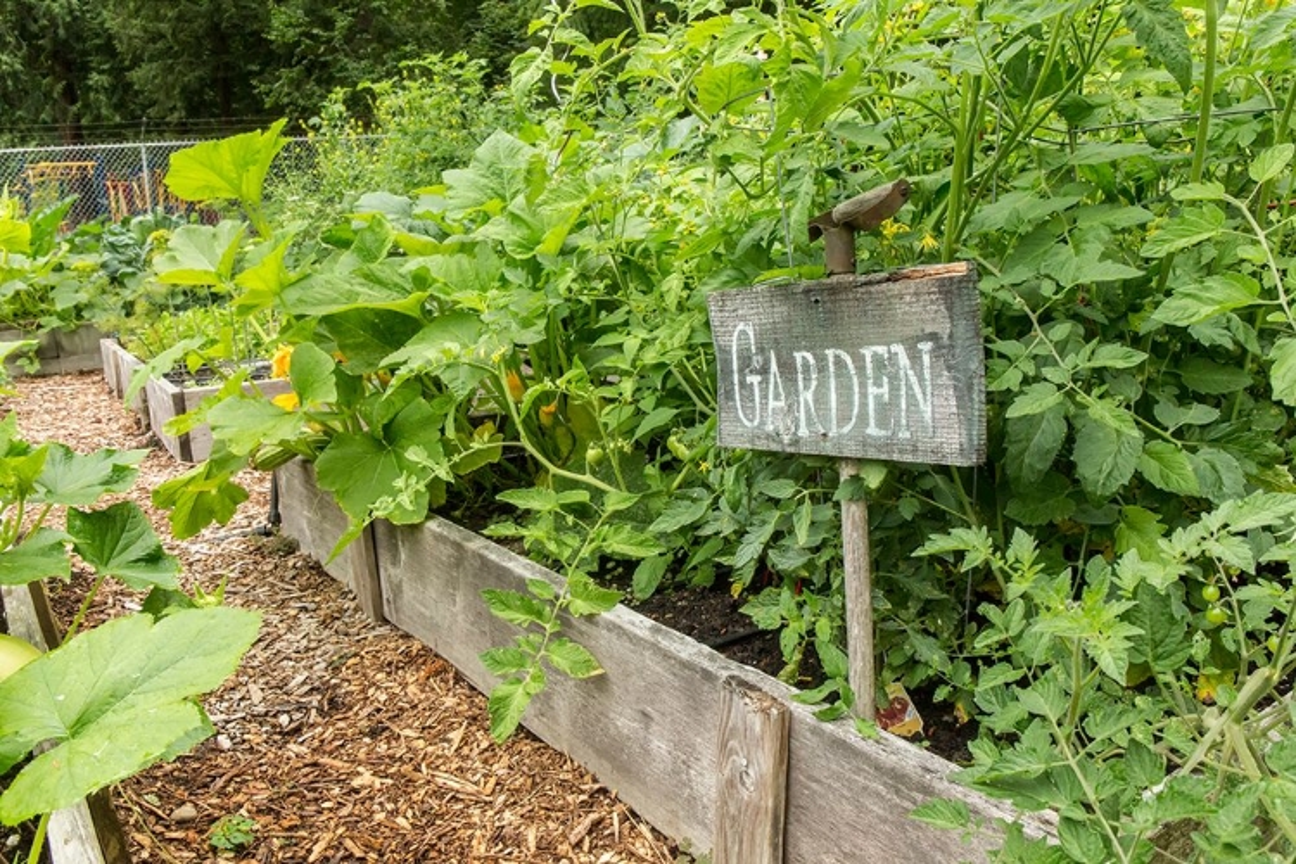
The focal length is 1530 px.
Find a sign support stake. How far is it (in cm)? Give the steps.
Position in the image: (856, 512)
Opposite edges: (856, 196), (861, 719)
Span in pixels = √((861 − 856)² + (719 − 196)²) = 523 px
True span ≈ 76.2 cm
Depth = focal length × true span ÷ span in pixels = 1530 × 76.2 ÷ 523 = 222.9 cm
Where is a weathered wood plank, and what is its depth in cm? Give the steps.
Position in the image: (856, 365)
Opposite edges: (717, 365), (984, 368)
Span in pixels = √((984 − 717)² + (368 − 365)²) = 267 px
True span ≈ 37.8 cm
Depth = focal length × true span ÷ span in pixels = 1530 × 37.8 ÷ 267 = 216.6 cm
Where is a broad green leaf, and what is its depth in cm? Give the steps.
Position in the image: (386, 467)
Opposite edges: (334, 495), (439, 439)
Span in pixels = √((439 − 334)² + (495 − 439)²) = 119 px
True span ≈ 24.7 cm
Depth = focal length × true span ÷ span in pixels = 1530 × 24.7 ÷ 119 = 317.6 cm
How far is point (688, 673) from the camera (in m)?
2.525
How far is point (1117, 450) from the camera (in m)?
2.118
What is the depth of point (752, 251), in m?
2.565
